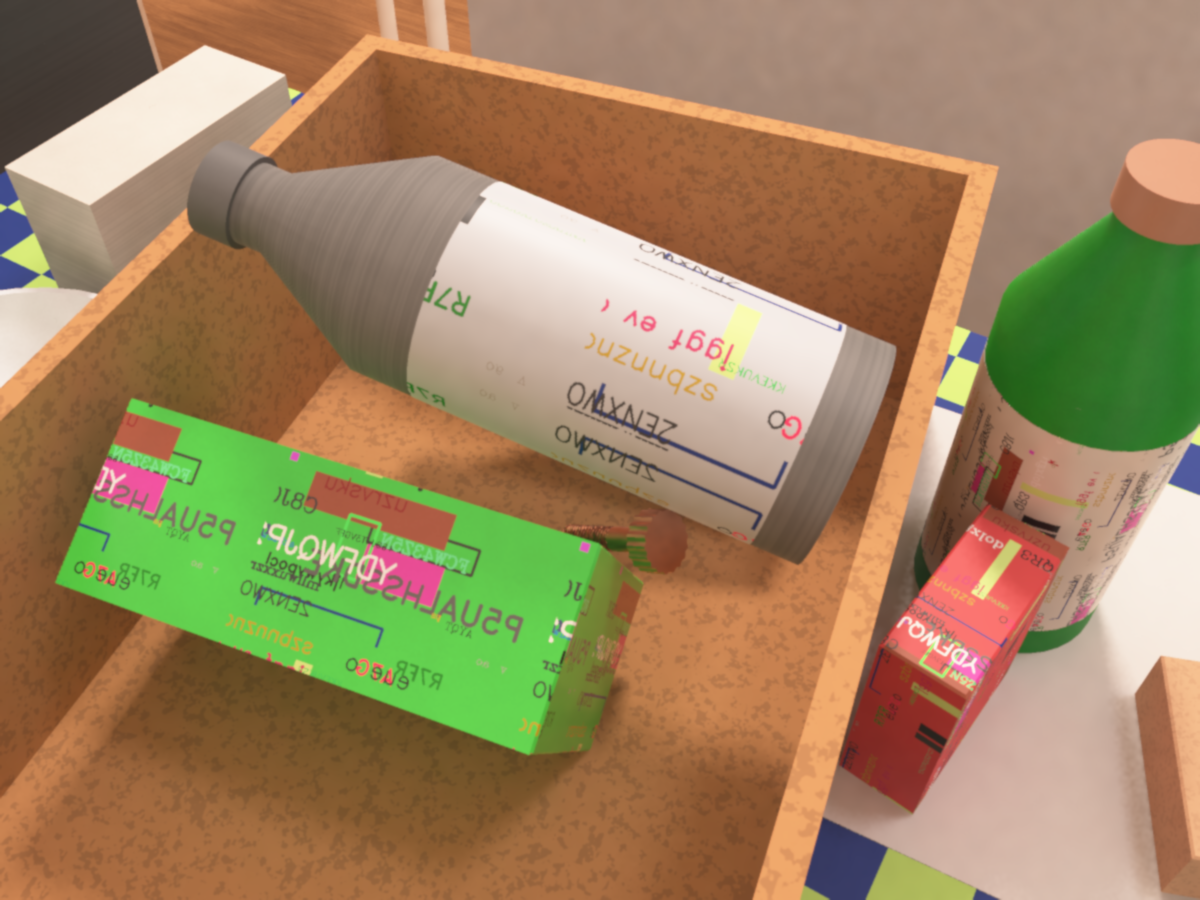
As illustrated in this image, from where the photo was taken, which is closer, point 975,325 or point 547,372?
point 547,372

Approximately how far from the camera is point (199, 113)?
528 millimetres

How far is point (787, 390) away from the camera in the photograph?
30.7cm

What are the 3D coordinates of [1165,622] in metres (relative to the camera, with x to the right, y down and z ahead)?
(0.211, 0.064, 0.433)

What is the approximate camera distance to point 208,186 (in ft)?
1.12

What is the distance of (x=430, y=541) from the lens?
0.33 meters

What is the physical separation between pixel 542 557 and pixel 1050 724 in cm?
20.2

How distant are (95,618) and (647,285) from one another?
232 mm

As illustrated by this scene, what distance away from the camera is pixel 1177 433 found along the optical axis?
341 mm

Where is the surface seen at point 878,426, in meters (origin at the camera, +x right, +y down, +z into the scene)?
(0.119, -0.010, 0.497)

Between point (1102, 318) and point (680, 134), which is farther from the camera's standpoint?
point (680, 134)

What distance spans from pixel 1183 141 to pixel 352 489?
0.25 metres

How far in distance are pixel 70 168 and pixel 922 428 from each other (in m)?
0.38

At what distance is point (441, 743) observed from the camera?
396mm

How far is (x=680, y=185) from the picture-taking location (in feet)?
1.54

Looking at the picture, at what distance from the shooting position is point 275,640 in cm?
33.4
